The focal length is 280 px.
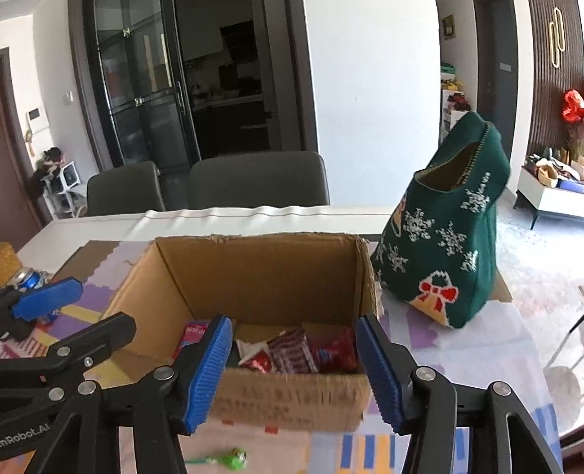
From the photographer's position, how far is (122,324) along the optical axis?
116 millimetres

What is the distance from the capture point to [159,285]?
0.969 ft

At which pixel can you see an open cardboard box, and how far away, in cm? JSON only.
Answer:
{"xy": [263, 268], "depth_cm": 29.2}

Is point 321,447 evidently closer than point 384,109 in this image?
Yes

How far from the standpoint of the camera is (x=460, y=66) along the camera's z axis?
101.99 inches

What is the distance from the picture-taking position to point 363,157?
1292 millimetres

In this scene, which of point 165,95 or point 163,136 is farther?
point 163,136

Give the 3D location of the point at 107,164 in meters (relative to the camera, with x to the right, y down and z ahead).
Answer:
(-1.338, -0.534, 1.638)

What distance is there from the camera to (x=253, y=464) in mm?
208

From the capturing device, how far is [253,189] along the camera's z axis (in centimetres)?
68.2

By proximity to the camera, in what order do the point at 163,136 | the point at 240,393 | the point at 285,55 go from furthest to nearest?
the point at 163,136
the point at 285,55
the point at 240,393

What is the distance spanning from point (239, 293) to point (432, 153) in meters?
1.26

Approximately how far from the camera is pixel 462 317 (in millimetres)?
282

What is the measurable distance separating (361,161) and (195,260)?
46.20 inches

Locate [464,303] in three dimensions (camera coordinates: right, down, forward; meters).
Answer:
(0.204, 0.078, 0.277)

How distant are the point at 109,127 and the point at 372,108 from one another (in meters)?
1.68

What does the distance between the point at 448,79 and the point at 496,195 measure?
12.408 feet

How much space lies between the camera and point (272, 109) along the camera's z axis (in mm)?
1481

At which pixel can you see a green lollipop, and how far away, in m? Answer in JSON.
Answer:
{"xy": [231, 458], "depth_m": 0.197}
